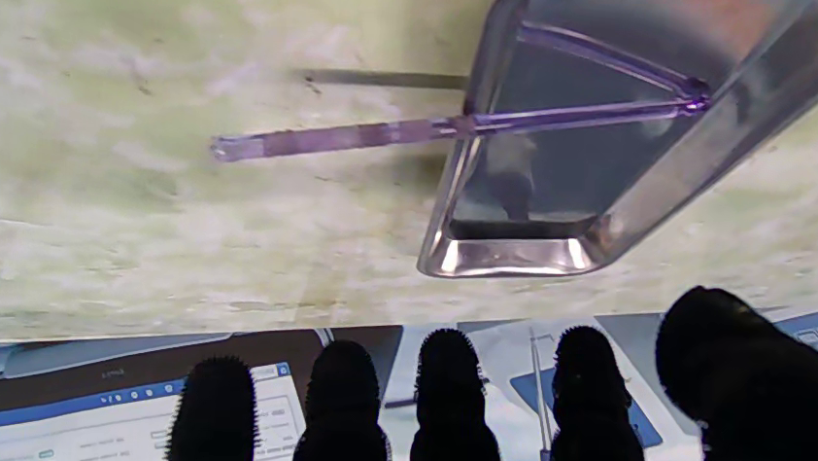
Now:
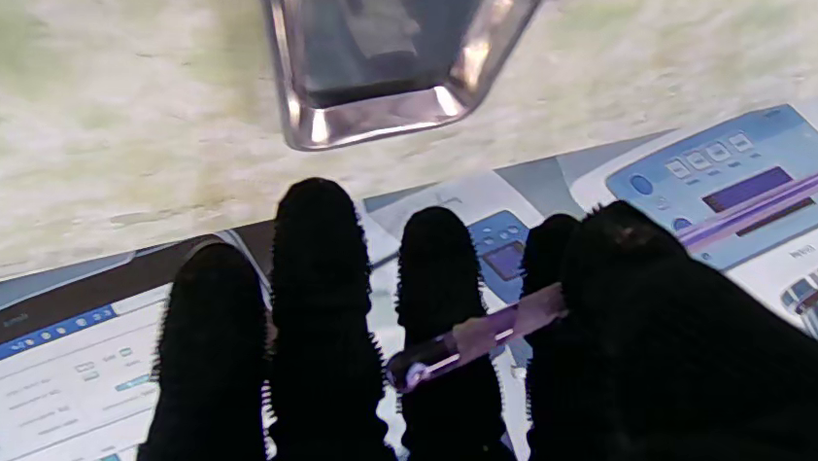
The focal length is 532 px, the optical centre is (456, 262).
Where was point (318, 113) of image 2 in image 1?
[453, 244]
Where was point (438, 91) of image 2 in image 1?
[571, 243]
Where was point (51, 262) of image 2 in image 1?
[164, 329]
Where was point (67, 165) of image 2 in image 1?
[216, 255]
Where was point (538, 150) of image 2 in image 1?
[644, 305]
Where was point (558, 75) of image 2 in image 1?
[690, 243]
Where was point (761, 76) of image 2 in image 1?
out of view
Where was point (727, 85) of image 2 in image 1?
out of view
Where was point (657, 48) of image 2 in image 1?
[799, 233]
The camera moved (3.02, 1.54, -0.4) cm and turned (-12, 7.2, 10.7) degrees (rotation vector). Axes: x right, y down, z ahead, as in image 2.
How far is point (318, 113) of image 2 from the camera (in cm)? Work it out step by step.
In image 1: (453, 244)
Lens distortion: small
Without the rotation = (453, 244) rotated by (12, -7.2, -10.7) degrees = (371, 137)
Shift in x = 371 - 318 = 53 px
Pixels from centre = 371 - 456 = -85 px
Depth = (focal length * move right - pixels from centre * move ahead) / shift = (532 * 3.02 - (-85) * (-0.4)) / 53 = (1606.64 - 34) / 53 = 1572.64 / 53 = 29.7 cm
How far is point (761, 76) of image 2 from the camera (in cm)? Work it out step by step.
In image 1: out of view, so can't triangulate
Depth by eye ~ 49.9 cm
